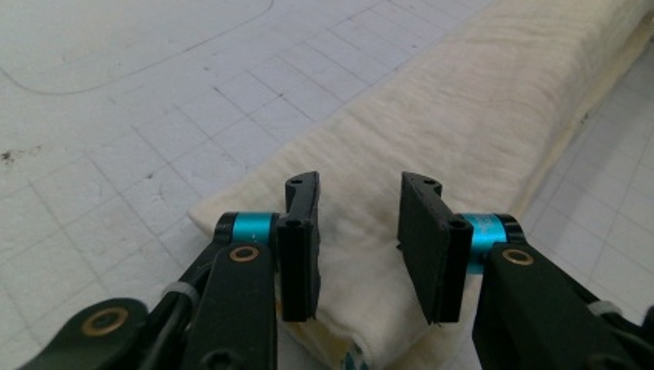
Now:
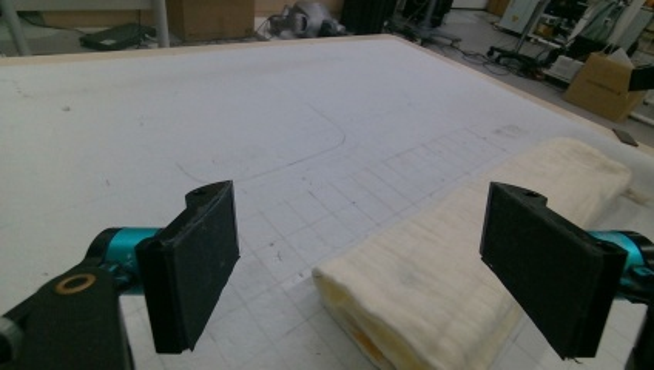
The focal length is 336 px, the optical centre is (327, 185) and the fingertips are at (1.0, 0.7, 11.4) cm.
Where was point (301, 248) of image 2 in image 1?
[196, 176]
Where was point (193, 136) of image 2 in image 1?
[32, 23]
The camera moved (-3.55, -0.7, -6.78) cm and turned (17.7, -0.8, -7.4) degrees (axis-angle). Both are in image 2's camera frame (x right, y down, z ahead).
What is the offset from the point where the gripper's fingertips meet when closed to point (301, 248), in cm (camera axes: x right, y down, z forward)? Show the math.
In image 1: (196, 176)
Lens distortion: small
Without the rotation = (196, 176) rotated by (-17.7, 0.8, 7.4) degrees = (193, 264)
Parallax in x = 193 - 301 = -108 px
Pixels from centre = 193 - 327 = -134 px
Depth = (focal length * move right - pixels from centre * move ahead) / parallax = (336 * (-3.55) - (-134) * (-6.78)) / (-108) = (-1192.8 - 908.52) / (-108) = -2101.32 / (-108) = 19.5 cm
Right of the camera = (x - centre x) * depth / focal length = (301 - 327) * 19.5 / 336 = -1.5 cm
Down from the camera = (y - centre y) * depth / focal length = (248 - 185) * 19.5 / 336 = 3.7 cm
From the fingertips = (right, down, depth) - fingertips = (-1.5, 3.7, 19.5) - (1.0, 0.7, 11.4) = (-2.5, 3.0, 8.1) cm
Between the fingers? no
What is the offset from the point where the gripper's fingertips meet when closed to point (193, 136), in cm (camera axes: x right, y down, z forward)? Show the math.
In image 1: (32, 23)
Lens distortion: small
Without the rotation = (32, 23) rotated by (-17.7, 0.8, 7.4) degrees = (84, 107)
Parallax in x = 84 - 193 = -109 px
Pixels from centre = 84 - 327 = -243 px
Depth = (focal length * move right - pixels from centre * move ahead) / parallax = (336 * (-3.55) - (-243) * (-6.78)) / (-109) = (-1192.8 - 1647.54) / (-109) = -2840.34 / (-109) = 26.1 cm
Right of the camera = (x - centre x) * depth / focal length = (193 - 327) * 26.1 / 336 = -10.4 cm
Down from the camera = (y - centre y) * depth / focal length = (136 - 185) * 26.1 / 336 = -3.8 cm
From the fingertips = (right, down, depth) - fingertips = (-10.4, -3.8, 26.1) - (1.0, 0.7, 11.4) = (-11.4, -4.5, 14.7) cm
Between the fingers? no
